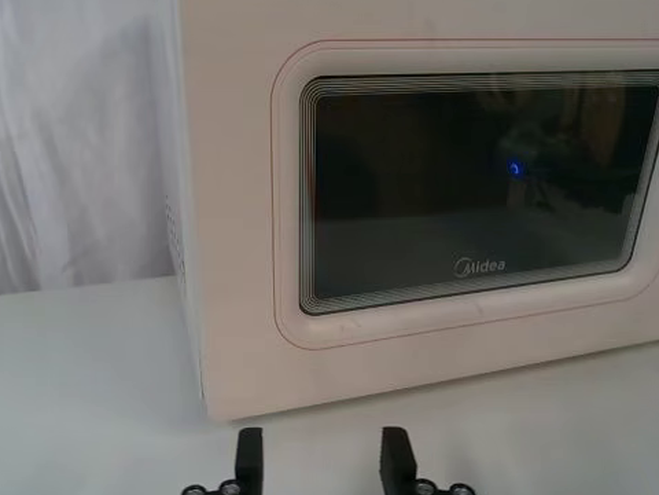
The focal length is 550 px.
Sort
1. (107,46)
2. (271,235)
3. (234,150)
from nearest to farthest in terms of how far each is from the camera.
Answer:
(234,150), (271,235), (107,46)

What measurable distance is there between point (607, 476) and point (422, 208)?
16.8 centimetres

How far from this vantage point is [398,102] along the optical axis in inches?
10.66

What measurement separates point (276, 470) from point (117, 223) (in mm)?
365

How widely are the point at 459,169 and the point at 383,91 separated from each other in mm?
65

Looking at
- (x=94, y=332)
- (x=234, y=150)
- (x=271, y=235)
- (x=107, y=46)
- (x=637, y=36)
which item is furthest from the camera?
(x=107, y=46)

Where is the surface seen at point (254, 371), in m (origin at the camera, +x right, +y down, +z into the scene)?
(-0.041, 0.067, 0.292)

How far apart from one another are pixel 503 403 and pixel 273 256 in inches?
6.95

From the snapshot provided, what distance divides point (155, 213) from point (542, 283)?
15.29 inches

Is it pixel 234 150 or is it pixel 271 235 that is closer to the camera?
pixel 234 150

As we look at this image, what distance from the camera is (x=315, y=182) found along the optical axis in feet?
0.89

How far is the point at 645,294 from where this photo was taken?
377 mm

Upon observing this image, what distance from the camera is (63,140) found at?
1.682 ft

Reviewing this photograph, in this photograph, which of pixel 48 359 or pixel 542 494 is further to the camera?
pixel 48 359

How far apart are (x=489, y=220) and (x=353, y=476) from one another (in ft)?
0.53

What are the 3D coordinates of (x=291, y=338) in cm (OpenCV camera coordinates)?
(-2.1, 4.9, 29.2)

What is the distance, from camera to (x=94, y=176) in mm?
533

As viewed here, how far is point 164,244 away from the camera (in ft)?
1.90

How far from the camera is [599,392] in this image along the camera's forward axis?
1.162ft

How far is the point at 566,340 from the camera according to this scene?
0.37 meters

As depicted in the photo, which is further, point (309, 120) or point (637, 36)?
point (637, 36)

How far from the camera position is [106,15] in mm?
491

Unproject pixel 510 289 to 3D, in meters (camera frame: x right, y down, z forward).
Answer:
(0.111, 0.026, 0.343)
